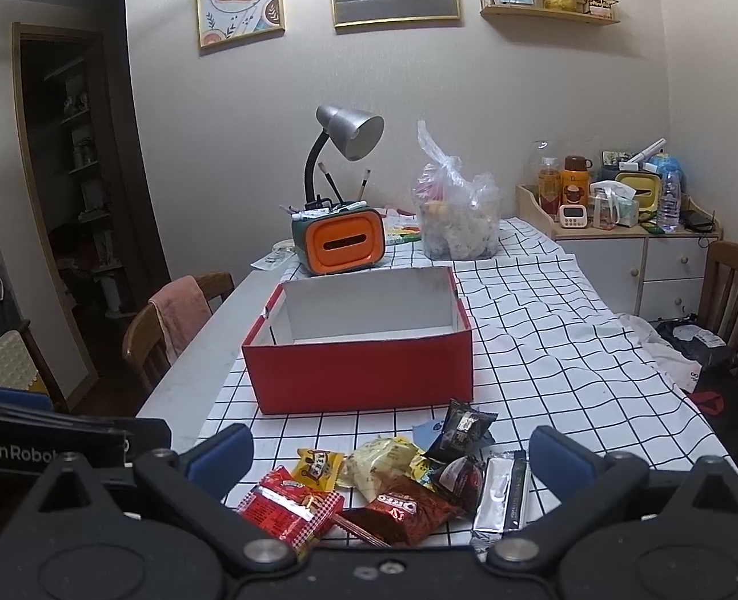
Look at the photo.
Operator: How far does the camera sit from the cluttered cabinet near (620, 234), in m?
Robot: 0.991 m, roughly.
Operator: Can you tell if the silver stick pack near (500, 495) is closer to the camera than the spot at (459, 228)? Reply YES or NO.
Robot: YES
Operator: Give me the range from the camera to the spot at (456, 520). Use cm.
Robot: The spot at (456, 520) sits about 35.3 cm away.
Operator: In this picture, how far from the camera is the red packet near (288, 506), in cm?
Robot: I'd say 33.9 cm.
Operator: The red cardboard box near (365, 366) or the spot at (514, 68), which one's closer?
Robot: The red cardboard box near (365, 366), I think.
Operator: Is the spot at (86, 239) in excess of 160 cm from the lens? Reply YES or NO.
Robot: YES
